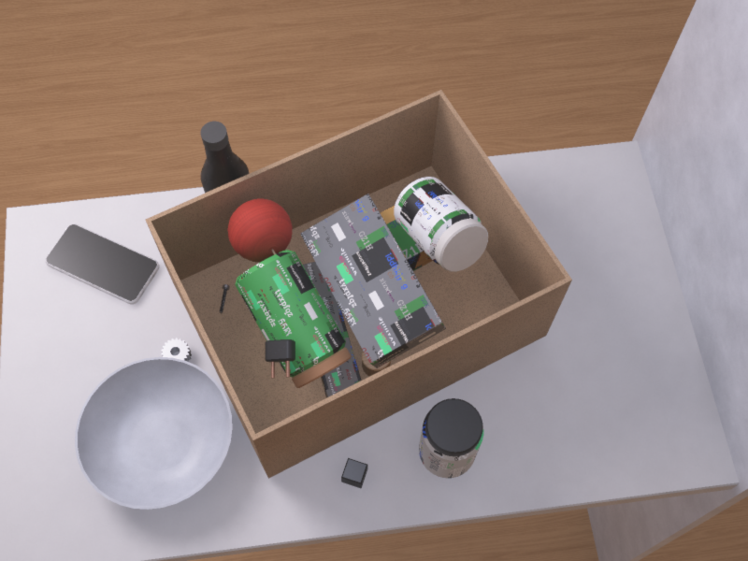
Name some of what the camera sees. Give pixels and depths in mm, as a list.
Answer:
- box [372,281]: 1108 mm
- jar [451,438]: 1043 mm

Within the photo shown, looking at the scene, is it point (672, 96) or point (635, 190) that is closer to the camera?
point (672, 96)

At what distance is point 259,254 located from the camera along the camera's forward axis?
3.645 ft

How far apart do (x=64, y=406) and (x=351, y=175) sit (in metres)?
0.470

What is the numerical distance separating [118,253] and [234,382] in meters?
0.245

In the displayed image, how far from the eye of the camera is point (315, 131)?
2230 mm

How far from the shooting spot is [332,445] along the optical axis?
1149 mm

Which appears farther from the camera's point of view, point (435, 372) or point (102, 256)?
point (102, 256)

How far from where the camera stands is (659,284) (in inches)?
49.11

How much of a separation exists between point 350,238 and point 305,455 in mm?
268

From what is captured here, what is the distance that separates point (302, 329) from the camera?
1.069 metres

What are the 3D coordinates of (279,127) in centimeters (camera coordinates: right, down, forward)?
(-22.8, -36.7, 223.4)

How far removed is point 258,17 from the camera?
237.8 cm

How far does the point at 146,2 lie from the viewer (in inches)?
94.33

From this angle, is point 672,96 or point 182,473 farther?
point 672,96

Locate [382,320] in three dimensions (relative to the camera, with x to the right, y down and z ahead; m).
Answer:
(0.010, 0.047, 1.094)

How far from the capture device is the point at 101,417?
1141mm

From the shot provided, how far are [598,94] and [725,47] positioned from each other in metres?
1.265
